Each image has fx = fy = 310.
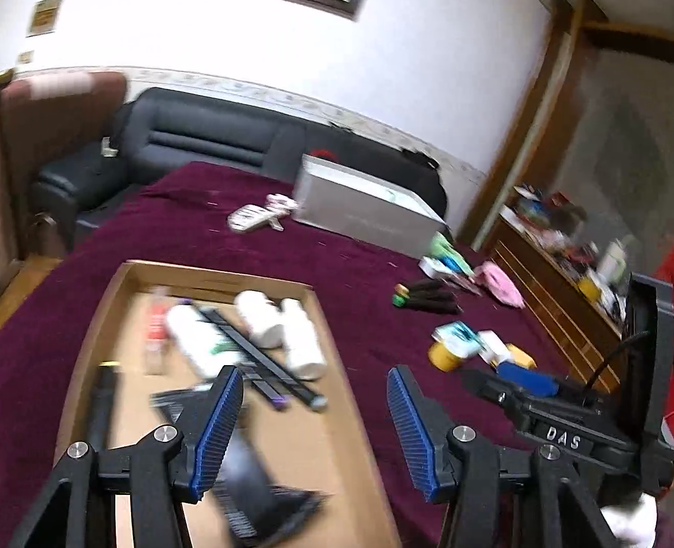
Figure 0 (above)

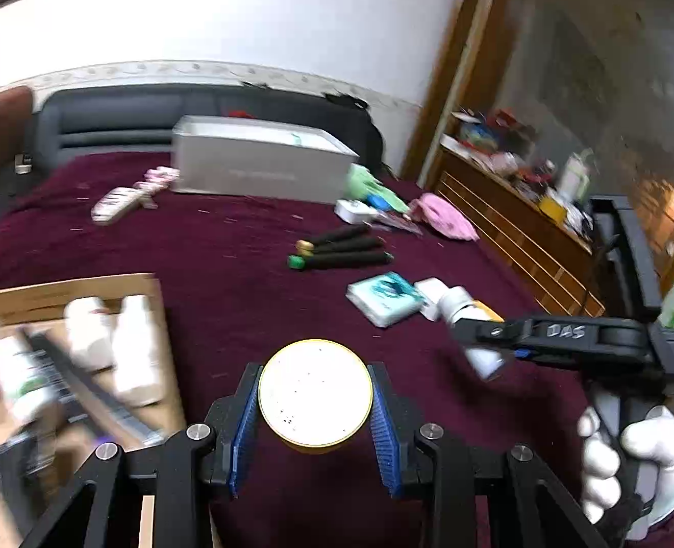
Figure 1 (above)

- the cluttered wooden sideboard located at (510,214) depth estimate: 100.8 centimeters
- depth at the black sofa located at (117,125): 98.4 centimeters
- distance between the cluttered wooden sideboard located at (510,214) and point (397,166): 95.1 centimeters
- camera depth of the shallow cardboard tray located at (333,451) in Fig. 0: 21.8 centimeters
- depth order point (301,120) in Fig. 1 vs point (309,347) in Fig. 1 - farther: Point (301,120) in Fig. 1
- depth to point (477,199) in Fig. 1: 116.7 centimeters
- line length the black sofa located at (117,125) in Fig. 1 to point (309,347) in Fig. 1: 142.9 centimeters
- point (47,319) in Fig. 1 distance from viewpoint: 18.0 centimeters
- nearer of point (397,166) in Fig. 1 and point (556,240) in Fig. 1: Point (556,240) in Fig. 1
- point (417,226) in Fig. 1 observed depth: 57.5 centimeters
